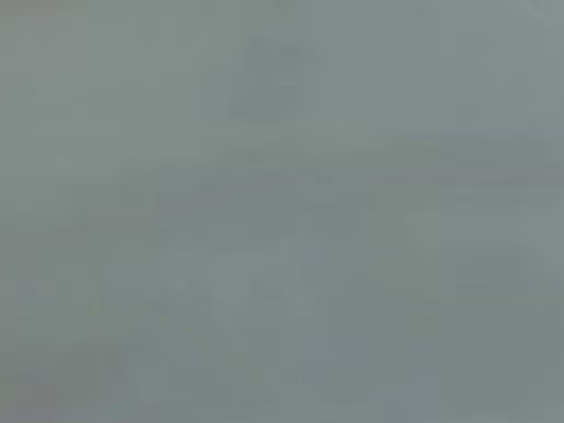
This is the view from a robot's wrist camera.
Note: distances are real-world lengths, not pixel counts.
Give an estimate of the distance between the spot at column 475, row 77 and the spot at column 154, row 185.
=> 14.6 cm
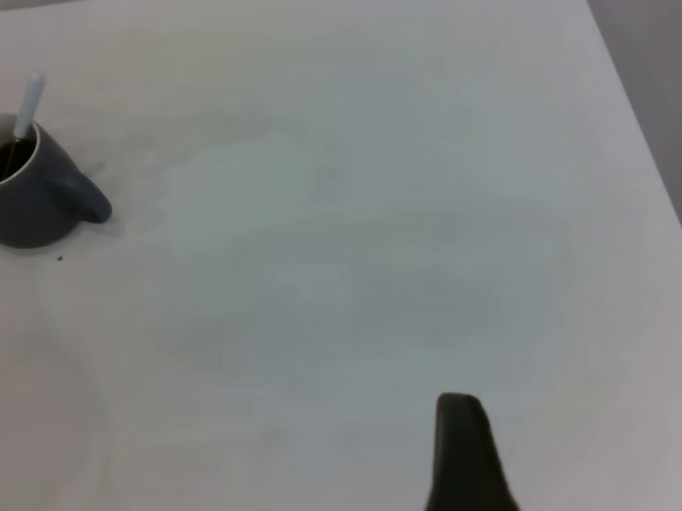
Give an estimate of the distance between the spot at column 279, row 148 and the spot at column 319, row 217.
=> 8.6 cm
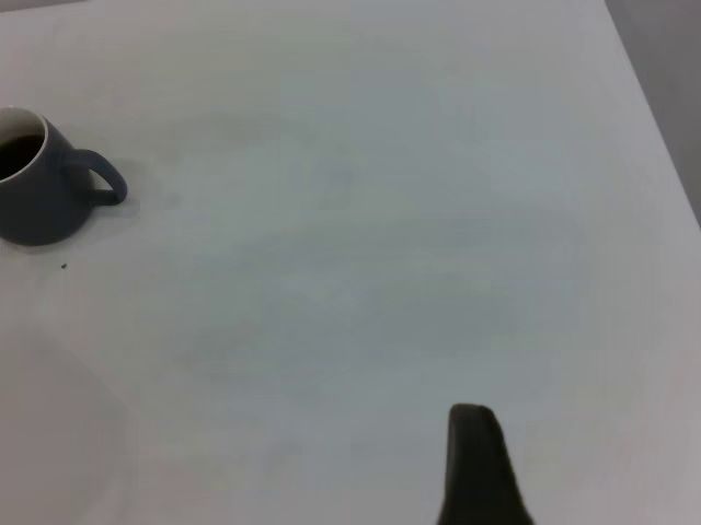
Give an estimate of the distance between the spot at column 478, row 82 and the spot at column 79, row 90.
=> 38.3 cm
